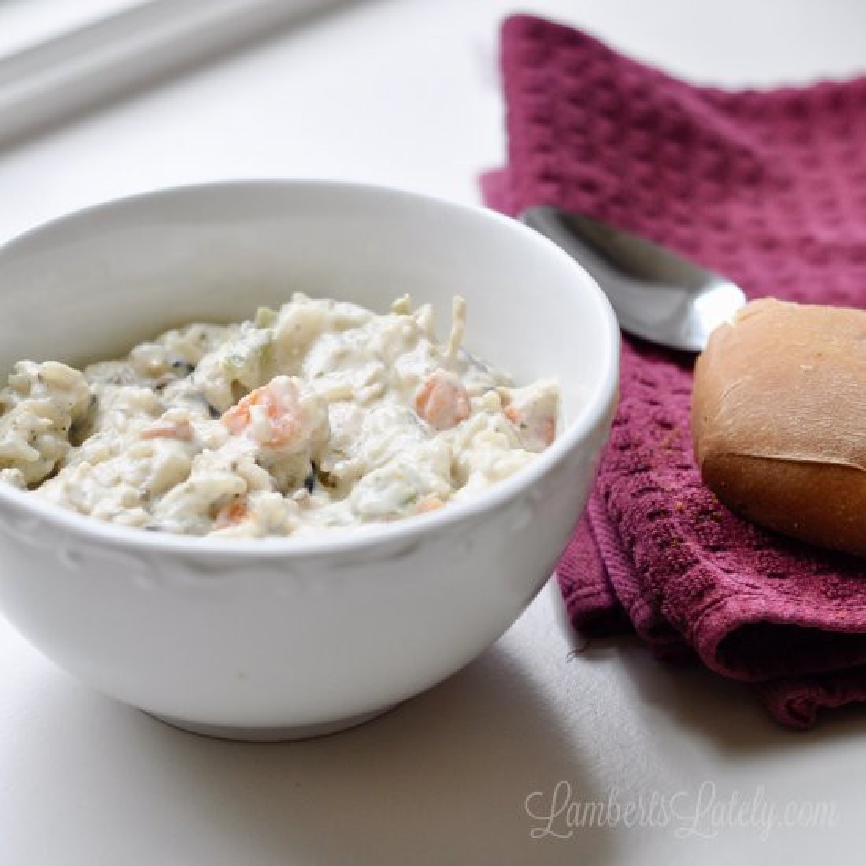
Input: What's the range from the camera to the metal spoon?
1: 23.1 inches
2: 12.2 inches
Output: 1: 23.1 inches
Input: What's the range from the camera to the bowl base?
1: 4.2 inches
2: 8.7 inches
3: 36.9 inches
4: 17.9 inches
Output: 4: 17.9 inches
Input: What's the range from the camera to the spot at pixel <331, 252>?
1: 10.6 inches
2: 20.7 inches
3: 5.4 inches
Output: 2: 20.7 inches
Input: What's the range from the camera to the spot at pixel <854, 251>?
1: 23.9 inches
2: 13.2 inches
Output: 1: 23.9 inches
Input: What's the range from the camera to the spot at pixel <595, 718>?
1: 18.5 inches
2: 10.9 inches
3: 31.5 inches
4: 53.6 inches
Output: 1: 18.5 inches
